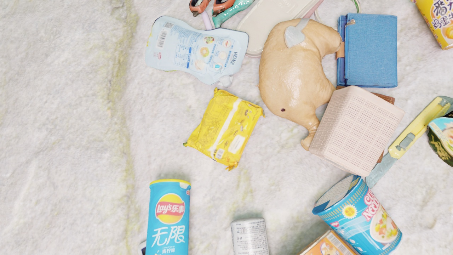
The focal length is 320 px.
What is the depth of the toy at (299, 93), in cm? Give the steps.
Edge pixels: (306, 18), (306, 150)
Physical size ≈ 23.0 cm
Size in the image = 150 - 18 = 132 px
Depth = focal length · physical size / size in the image = 320 · 23.0 / 132 = 55.8 cm
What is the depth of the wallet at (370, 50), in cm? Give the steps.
Edge pixels: (366, 14), (366, 87)
Physical size ≈ 13.2 cm
Size in the image = 87 - 14 = 73 px
Depth = focal length · physical size / size in the image = 320 · 13.2 / 73 = 57.9 cm
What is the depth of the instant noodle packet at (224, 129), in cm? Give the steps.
Edge pixels: (241, 98), (209, 157)
Physical size ≈ 12.1 cm
Size in the image = √((241 - 209)² + (157 - 98)²) = 67 px
Depth = focal length · physical size / size in the image = 320 · 12.1 / 67 = 57.8 cm
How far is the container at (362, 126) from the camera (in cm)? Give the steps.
Edge pixels: (374, 94), (336, 166)
Physical size ≈ 12.6 cm
Size in the image = √((374 - 336)² + (166 - 94)²) = 81 px
Depth = focal length · physical size / size in the image = 320 · 12.6 / 81 = 49.8 cm
